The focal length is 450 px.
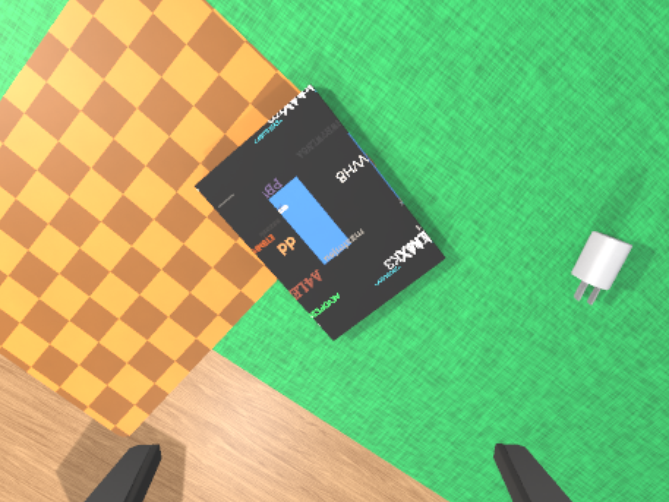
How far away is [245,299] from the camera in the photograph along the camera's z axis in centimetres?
42.3

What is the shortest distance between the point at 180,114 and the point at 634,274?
433 mm

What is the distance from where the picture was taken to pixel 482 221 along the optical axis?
16.05 inches

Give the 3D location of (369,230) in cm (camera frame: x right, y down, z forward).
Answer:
(3.0, -1.8, 39.1)

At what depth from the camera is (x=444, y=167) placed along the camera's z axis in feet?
1.291

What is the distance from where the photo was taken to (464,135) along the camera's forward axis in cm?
38.6

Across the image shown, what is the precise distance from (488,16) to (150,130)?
292 mm

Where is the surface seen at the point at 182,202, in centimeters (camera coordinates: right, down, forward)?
(-13.5, -4.3, 39.6)

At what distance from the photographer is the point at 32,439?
52.18 inches

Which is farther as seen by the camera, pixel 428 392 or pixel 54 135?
pixel 428 392

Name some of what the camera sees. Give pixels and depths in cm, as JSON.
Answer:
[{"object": "plug", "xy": [599, 264], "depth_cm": 38.8}, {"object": "book", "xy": [319, 215], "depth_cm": 38.7}]

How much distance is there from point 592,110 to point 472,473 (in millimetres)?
377

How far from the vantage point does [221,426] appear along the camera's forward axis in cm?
132.6

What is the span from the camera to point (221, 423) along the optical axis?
4.340ft

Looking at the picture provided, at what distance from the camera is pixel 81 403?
1.478ft

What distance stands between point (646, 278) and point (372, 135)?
0.290 meters

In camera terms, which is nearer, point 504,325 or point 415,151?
point 415,151
